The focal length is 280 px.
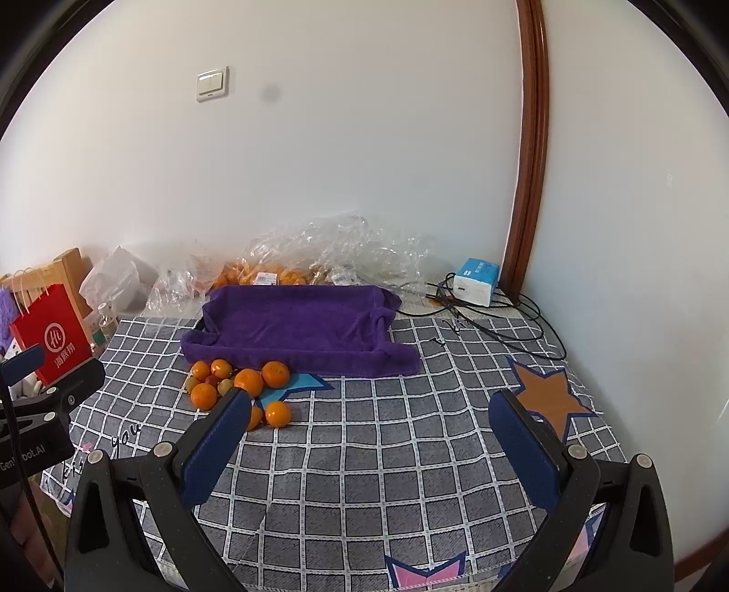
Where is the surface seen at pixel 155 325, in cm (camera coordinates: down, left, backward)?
(3.2, 44.1, -45.4)

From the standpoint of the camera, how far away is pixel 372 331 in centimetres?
48.2

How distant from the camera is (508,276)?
0.717m

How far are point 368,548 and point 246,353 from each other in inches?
12.26

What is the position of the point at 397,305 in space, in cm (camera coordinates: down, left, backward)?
(-0.8, -5.5, -56.9)

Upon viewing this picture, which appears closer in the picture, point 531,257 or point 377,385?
point 377,385

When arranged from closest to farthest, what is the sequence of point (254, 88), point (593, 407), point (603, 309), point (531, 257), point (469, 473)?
point (469, 473), point (593, 407), point (603, 309), point (254, 88), point (531, 257)

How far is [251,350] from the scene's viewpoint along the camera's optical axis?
1.273 feet

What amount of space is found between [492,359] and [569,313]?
0.817 feet

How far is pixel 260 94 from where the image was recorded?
1.559 feet

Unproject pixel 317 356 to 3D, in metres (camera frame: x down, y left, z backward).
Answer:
(0.066, 0.075, -0.393)

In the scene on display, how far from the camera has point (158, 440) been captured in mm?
261

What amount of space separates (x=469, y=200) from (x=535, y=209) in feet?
0.587

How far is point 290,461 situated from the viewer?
0.278 m

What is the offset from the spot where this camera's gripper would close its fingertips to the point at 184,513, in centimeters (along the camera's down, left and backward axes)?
(1.0, 4.4, 8.8)

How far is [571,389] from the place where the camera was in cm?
36.8

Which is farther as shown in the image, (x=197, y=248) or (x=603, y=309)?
(x=197, y=248)

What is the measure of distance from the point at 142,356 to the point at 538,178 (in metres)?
0.956

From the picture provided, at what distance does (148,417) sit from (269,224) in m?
0.522

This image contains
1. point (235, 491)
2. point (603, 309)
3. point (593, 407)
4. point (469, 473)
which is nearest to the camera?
point (235, 491)

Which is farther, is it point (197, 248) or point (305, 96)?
point (197, 248)

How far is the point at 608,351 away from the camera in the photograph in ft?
1.238

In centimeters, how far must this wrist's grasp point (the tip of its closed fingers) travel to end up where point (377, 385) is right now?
27.3

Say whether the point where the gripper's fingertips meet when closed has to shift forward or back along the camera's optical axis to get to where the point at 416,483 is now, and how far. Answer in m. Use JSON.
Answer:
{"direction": "forward", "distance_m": 0.132}

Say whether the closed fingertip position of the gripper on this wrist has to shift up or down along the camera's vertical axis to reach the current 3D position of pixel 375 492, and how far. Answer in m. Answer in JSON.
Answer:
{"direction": "down", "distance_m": 0.158}

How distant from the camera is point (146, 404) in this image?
30.8 centimetres

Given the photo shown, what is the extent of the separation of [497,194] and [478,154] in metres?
0.119
